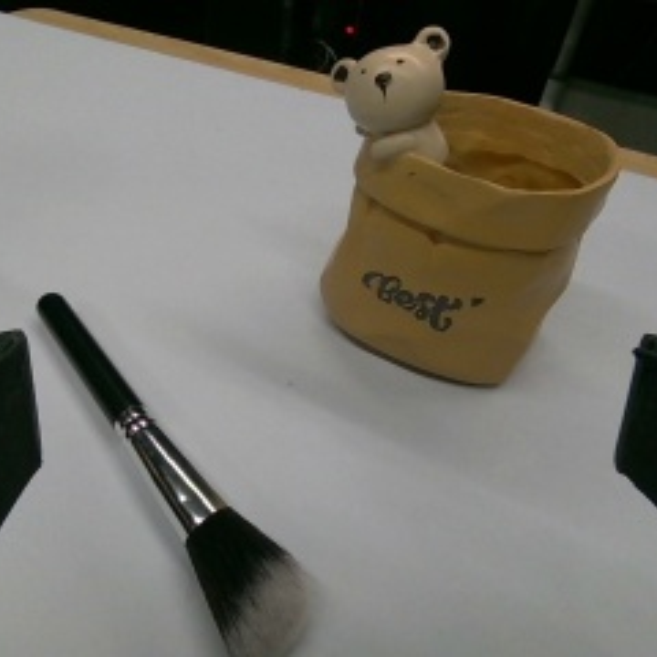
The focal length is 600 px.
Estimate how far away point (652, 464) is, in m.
0.085
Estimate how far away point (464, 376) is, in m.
0.203
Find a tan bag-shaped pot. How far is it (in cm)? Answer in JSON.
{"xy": [458, 258], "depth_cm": 17.5}
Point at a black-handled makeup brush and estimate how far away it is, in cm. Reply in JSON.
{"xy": [146, 439], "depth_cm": 17.3}
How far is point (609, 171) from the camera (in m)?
0.167
